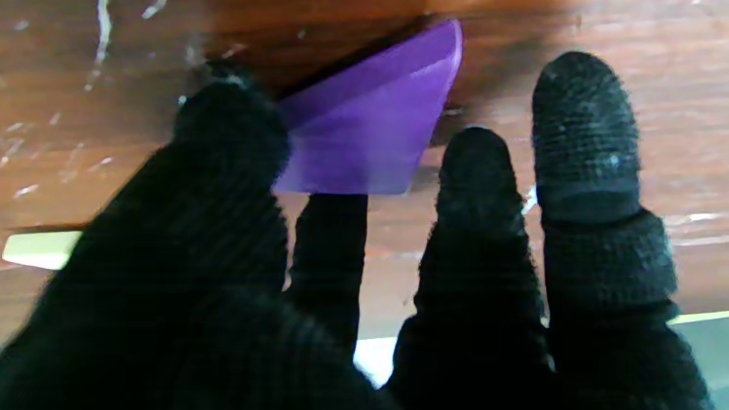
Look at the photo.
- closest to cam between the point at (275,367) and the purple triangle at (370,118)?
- the point at (275,367)
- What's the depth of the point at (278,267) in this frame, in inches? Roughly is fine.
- 3 inches
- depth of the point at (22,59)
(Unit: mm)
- 106 millimetres
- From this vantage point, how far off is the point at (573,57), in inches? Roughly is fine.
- 4 inches
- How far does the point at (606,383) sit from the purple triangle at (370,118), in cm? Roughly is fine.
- 7 centimetres
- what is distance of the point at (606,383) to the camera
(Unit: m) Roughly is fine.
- 0.10 metres
